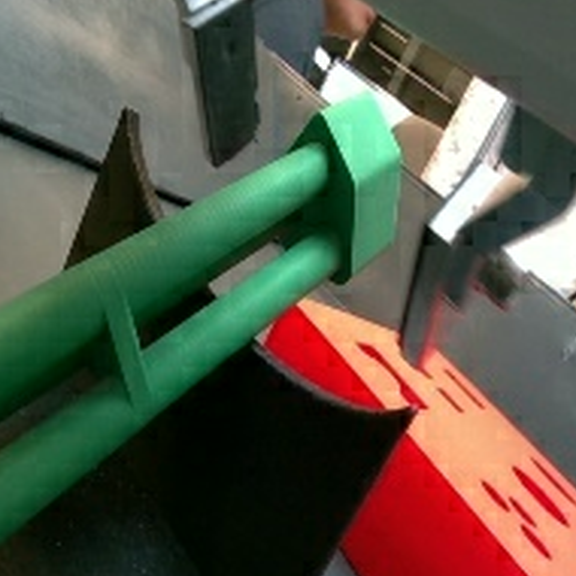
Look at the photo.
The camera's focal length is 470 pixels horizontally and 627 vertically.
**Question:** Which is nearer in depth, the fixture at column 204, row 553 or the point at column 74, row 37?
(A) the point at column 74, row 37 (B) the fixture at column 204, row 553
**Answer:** (B)

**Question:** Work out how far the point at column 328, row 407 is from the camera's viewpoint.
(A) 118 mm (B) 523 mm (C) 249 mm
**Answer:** (A)

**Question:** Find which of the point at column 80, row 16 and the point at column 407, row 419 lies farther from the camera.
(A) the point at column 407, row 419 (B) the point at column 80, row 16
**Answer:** (B)

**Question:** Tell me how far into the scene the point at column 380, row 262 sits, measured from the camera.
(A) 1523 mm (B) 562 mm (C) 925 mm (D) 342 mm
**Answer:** (B)

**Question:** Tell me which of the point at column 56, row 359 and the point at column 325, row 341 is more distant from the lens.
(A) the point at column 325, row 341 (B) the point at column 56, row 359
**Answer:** (A)

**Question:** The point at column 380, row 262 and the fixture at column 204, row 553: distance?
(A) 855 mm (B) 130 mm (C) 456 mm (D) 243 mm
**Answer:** (C)

